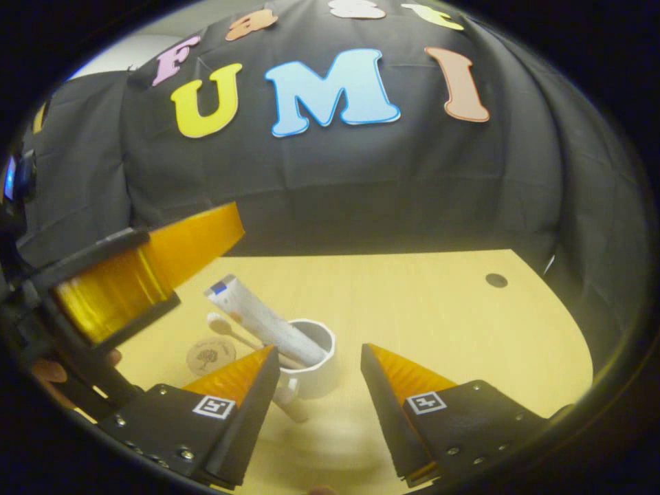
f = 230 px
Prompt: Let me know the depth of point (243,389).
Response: Roughly 0.079 m from the viewpoint.

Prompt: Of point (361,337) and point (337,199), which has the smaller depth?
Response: Point (361,337) is closest.

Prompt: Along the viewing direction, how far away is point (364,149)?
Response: 0.541 m, roughly.

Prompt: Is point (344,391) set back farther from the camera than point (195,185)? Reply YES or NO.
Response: NO

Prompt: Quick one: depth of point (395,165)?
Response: The depth is 0.545 m.

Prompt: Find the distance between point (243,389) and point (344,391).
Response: Approximately 0.196 m.

